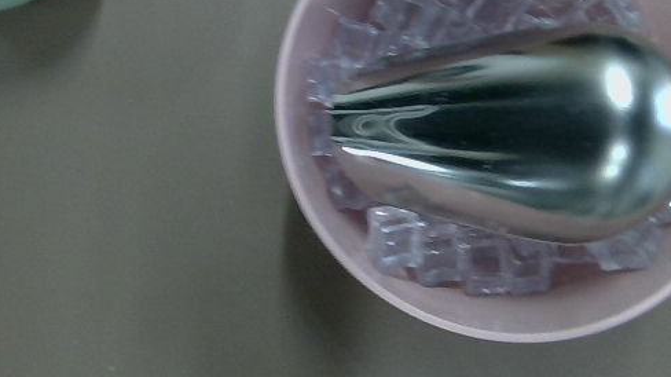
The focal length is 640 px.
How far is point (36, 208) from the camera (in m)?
0.37
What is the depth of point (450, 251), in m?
0.30
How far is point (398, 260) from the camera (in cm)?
29.6
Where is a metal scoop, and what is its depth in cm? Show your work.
Position in the image: (552, 135)
Endpoints: (550, 33), (567, 241)
Apparent span = sqrt((567 - 550)^2 + (241 - 33)^2) = 209 px
Physical span ≈ 8.7 cm
Distance = focal length * physical span / apparent span = 640 * 8.7 / 209 = 26.6 cm
